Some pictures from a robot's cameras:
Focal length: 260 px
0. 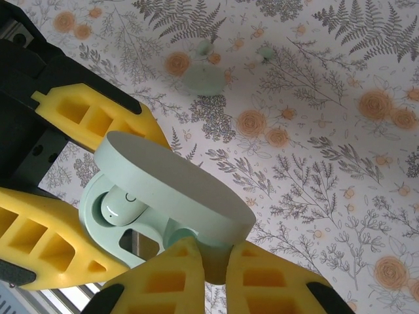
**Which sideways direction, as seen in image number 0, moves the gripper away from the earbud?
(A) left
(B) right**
B

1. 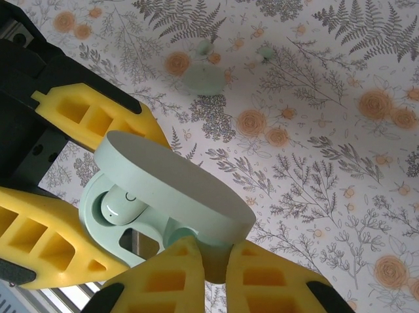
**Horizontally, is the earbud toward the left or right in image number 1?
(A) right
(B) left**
B

